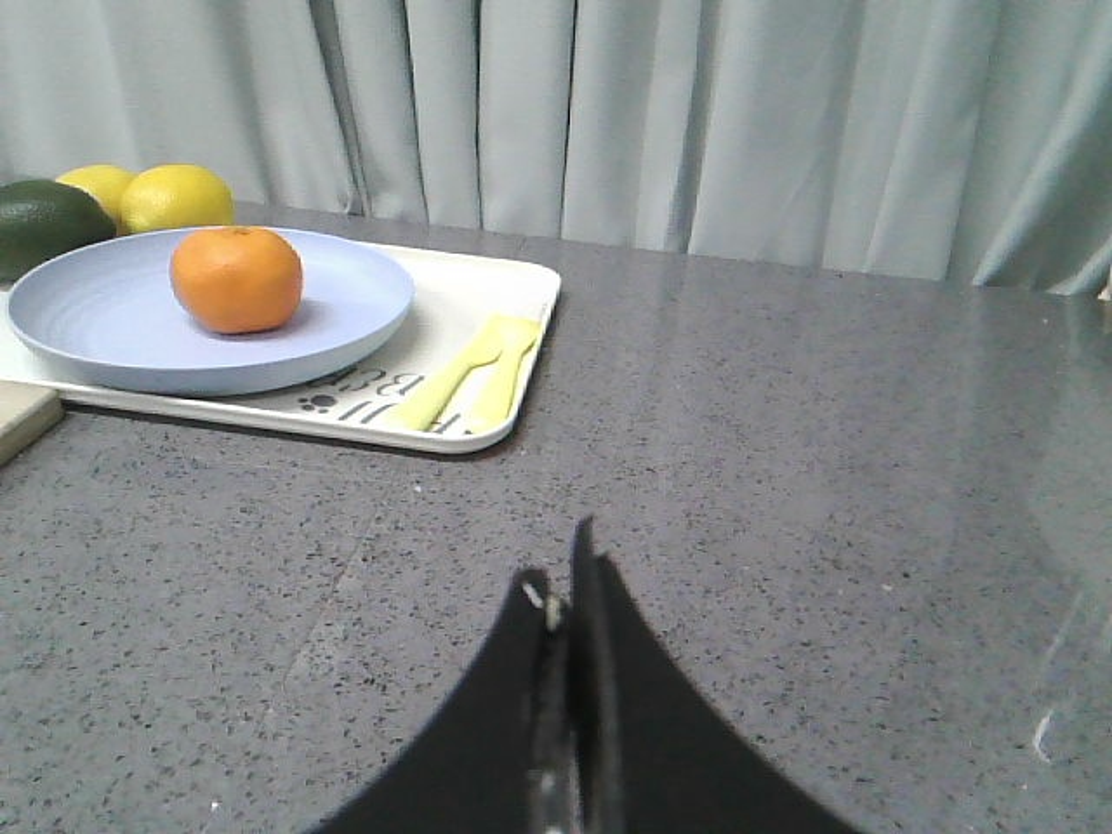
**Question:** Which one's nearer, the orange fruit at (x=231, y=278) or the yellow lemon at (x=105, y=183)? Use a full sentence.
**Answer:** The nearer to the camera, of the orange fruit at (x=231, y=278) and the yellow lemon at (x=105, y=183), is the orange fruit.

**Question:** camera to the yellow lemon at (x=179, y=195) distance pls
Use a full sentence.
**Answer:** As far as I can tell, the yellow lemon at (x=179, y=195) is 600 mm from the camera.

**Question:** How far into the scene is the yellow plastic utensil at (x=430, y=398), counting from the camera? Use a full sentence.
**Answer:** The depth of the yellow plastic utensil at (x=430, y=398) is 469 mm.

